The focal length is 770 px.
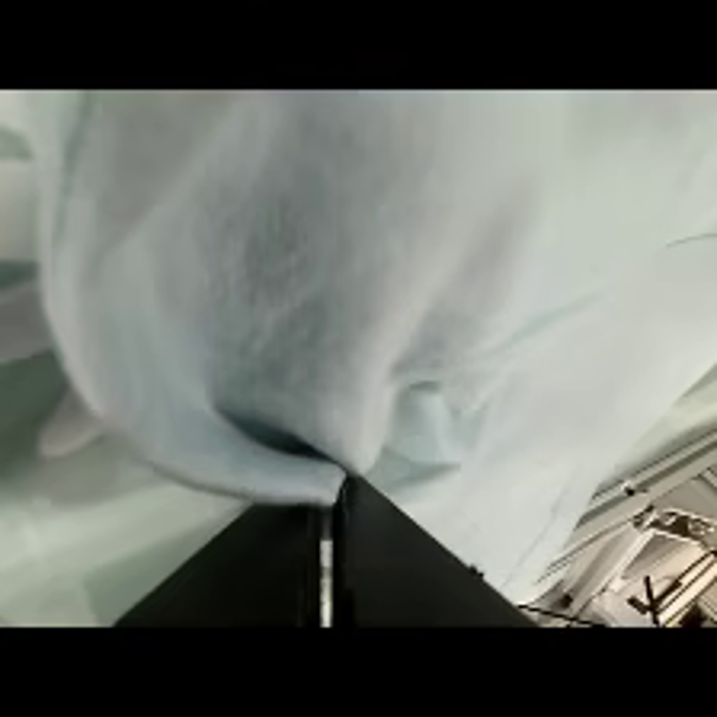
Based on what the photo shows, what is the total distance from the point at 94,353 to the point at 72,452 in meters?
0.02

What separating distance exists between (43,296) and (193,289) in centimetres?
2.3

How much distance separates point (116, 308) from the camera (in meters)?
0.11

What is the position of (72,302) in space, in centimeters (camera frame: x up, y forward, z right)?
(1.0, 10.8, -3.7)

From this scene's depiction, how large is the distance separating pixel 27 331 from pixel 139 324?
17 mm

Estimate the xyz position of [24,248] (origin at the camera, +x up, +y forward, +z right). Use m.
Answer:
(0.016, 0.099, -0.040)

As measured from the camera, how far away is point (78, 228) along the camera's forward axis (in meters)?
0.10

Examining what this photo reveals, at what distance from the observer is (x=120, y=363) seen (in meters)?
0.12

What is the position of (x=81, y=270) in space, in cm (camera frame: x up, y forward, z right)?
(1.4, 10.6, -3.5)

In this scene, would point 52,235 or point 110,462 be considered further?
point 110,462

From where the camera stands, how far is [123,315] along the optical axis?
0.12 metres

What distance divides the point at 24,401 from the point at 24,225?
3.1cm

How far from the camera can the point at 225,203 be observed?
0.367 feet

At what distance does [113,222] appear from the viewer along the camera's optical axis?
10.3 cm

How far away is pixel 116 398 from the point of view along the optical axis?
0.13 metres

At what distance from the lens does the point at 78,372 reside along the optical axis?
0.387 ft

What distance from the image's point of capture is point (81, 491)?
139 millimetres

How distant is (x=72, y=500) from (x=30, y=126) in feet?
0.24
